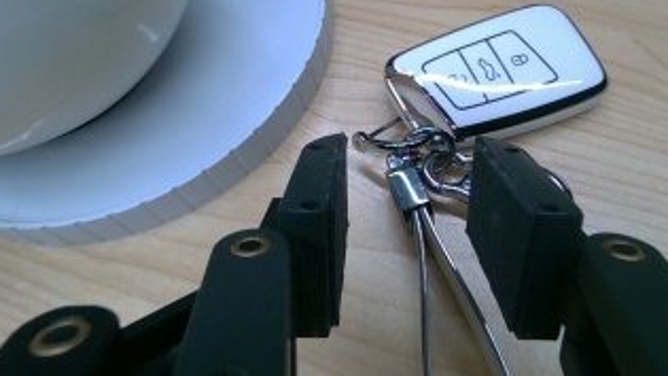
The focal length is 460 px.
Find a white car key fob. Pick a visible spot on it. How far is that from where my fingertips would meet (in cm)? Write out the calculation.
Where the fingertips would meet: at (408, 186), depth ≈ 11.2 cm
White car key fob: at (503, 77), depth ≈ 14.6 cm
Ahead = object depth − fingertip depth = 14.6 − 11.2 = 3.4 cm
Right of the fingertips ≈ 3.3 cm
Down from the fingertips ≈ -3.2 cm
Straight-line distance = √(ahead² + right² + down²) = √(3.4² + 3.3² + (-3.2)²) = 5.7 cm
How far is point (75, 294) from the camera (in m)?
0.140
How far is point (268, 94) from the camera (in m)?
0.153
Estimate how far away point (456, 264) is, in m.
0.135
